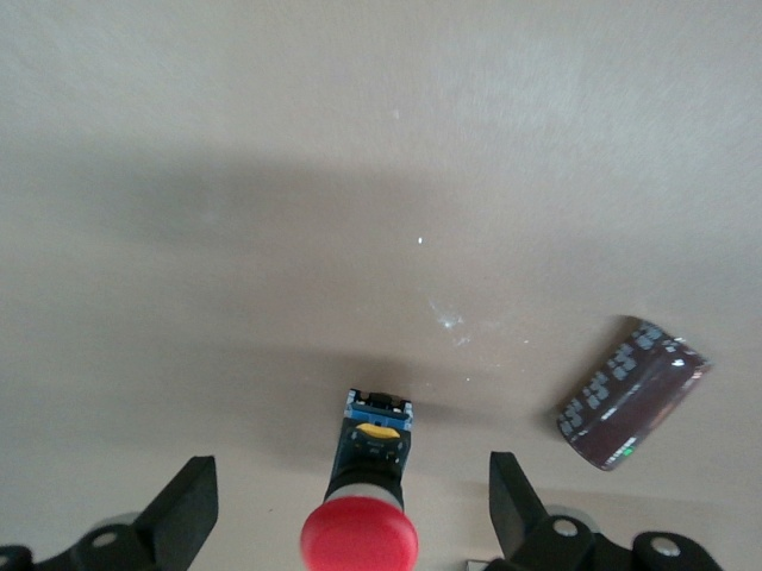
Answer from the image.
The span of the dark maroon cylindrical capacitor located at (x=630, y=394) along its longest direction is 6 cm.
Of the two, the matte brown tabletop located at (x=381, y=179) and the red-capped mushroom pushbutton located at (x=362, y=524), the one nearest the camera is the red-capped mushroom pushbutton.
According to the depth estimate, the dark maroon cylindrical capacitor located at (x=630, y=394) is 18 cm from the camera.
